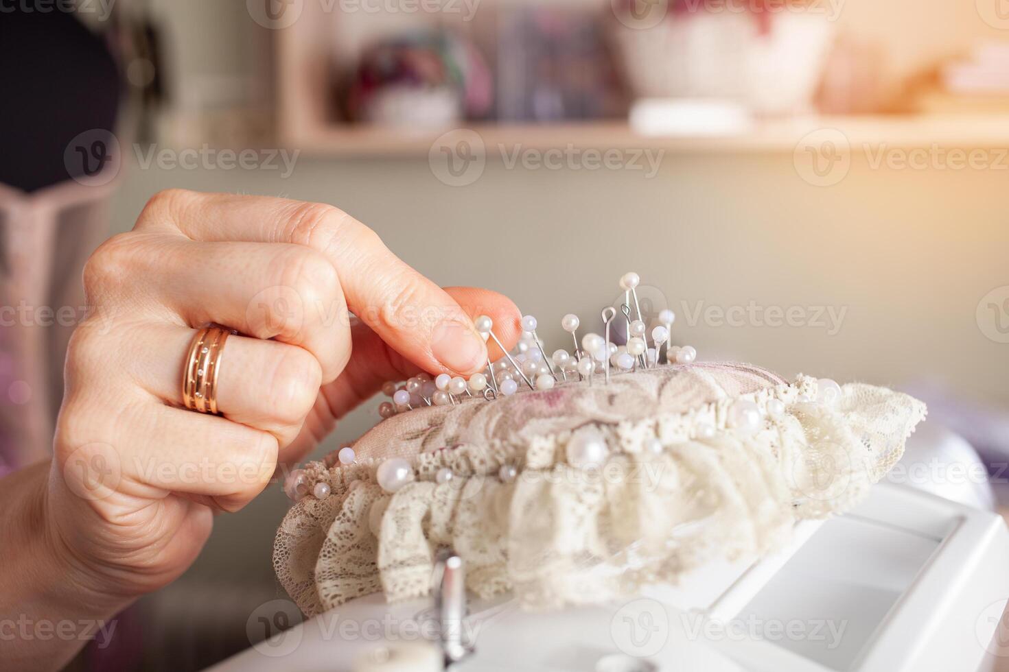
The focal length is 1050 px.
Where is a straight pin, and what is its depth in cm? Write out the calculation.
Pixel: (487, 330)
Edges: (478, 317), (532, 388)
Span in the image = √((532 − 478)² + (388 − 317)²) = 89 px
True span ≈ 2.0 cm
Depth = focal length × true span ÷ span in the image = 1050 × 2.0 ÷ 89 = 23.6 cm
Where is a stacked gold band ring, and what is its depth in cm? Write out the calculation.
Pixel: (204, 369)
Edges: (197, 410), (211, 326)
Span in the image = √((211 − 197)² + (410 − 326)²) = 85 px
True span ≈ 1.7 cm
Depth = focal length × true span ÷ span in the image = 1050 × 1.7 ÷ 85 = 21.0 cm
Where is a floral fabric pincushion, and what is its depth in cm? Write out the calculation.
Pixel: (586, 483)
Edges: (279, 539), (924, 413)
Span in the image = √((924 − 279)² + (539 − 413)²) = 657 px
True span ≈ 11.7 cm
Depth = focal length × true span ÷ span in the image = 1050 × 11.7 ÷ 657 = 18.7 cm
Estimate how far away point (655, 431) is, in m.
0.183
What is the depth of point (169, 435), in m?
0.210
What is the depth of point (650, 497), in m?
0.172
